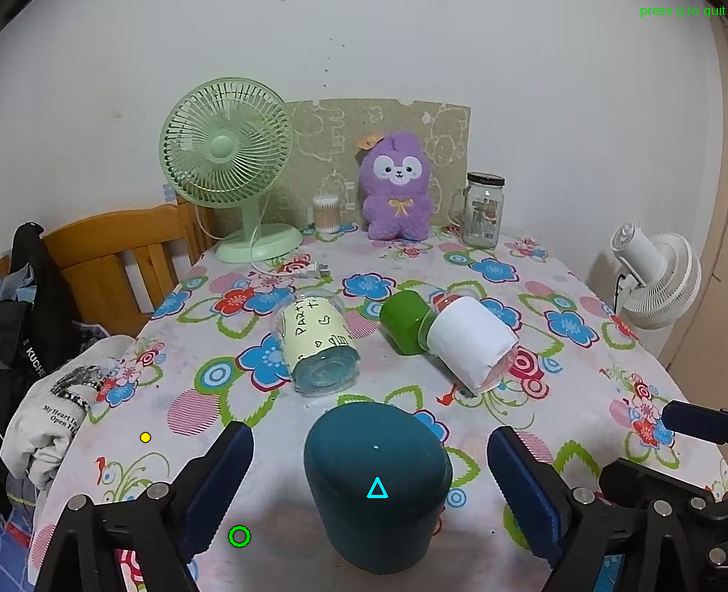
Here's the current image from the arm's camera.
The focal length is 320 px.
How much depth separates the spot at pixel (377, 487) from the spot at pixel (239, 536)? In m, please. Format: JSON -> {"result_m": 0.059}
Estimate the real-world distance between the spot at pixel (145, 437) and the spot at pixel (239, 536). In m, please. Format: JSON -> {"result_m": 0.137}
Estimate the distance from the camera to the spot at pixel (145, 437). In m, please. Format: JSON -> {"result_m": 0.221}
